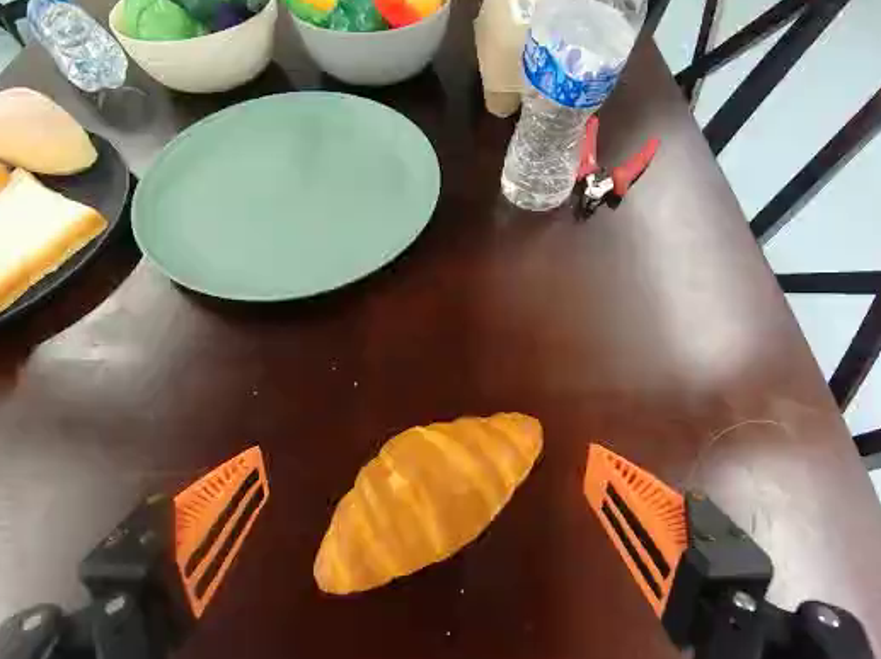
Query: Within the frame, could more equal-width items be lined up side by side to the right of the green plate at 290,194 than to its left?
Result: yes
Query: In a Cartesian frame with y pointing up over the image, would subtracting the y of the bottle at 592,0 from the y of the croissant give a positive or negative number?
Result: negative
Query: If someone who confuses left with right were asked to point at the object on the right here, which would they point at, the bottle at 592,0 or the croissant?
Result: the croissant
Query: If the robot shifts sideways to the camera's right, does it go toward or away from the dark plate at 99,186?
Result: away from
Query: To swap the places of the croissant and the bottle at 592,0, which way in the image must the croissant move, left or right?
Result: right
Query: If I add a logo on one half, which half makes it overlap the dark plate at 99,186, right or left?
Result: left
